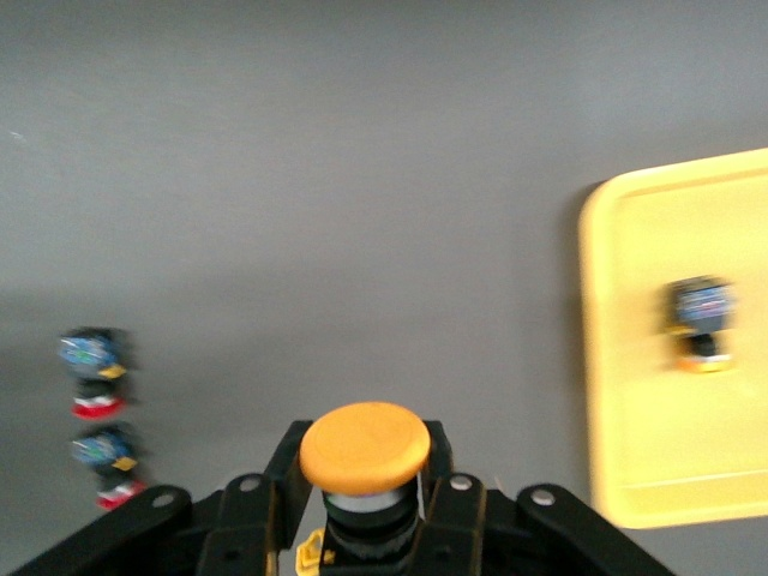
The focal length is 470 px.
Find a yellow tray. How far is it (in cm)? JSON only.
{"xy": [678, 438], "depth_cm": 43.6}
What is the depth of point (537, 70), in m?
0.35
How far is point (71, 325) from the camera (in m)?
0.43
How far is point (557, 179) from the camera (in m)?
0.37
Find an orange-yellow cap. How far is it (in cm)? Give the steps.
Location: (366, 447)
Edges: (300, 448), (429, 448)
Size in the image = 429 - 300 = 129 px
Real size ~ 3.7 cm
Distance from the camera = focal length * real size / size in the image = 470 * 3.7 / 129 = 13.5 cm
